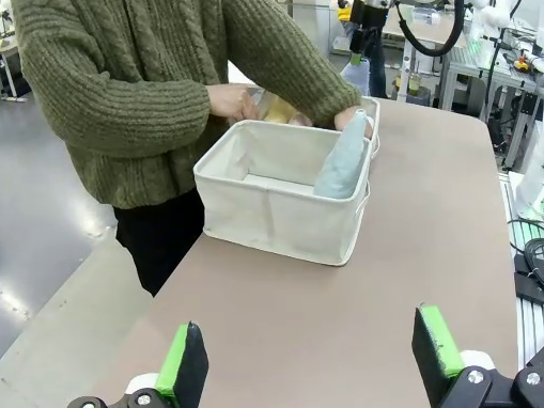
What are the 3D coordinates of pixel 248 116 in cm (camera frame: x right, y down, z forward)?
(-5.0, -18.5, 81.0)

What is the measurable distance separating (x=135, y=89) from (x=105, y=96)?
0.056 metres

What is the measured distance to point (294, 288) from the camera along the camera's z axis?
622 millimetres

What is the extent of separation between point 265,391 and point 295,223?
26.7 centimetres

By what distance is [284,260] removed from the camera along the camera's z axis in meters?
0.669

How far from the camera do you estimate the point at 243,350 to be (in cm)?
53.3

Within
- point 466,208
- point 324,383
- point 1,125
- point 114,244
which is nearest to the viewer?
point 324,383

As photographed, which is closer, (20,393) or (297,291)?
(297,291)

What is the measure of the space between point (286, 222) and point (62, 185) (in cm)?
230.1

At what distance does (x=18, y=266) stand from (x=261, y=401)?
1.933 metres

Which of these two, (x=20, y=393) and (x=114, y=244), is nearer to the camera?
(x=20, y=393)

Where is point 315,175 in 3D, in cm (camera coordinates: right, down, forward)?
(9.2, -6.0, 81.3)

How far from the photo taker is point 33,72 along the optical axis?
49.9 centimetres

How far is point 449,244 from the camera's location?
27.24 inches

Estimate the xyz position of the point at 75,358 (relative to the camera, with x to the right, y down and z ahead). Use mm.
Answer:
(-827, 646, 1398)

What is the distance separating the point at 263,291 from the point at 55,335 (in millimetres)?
1362

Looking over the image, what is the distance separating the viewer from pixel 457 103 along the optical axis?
305.4 cm

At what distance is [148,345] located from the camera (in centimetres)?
53.7

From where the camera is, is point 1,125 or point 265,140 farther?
point 1,125

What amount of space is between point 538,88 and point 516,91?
564 mm

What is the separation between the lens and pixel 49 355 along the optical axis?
4.600ft

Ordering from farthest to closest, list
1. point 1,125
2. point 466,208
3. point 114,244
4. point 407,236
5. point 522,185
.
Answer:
point 1,125 > point 114,244 > point 522,185 > point 466,208 > point 407,236

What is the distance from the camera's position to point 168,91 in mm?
609
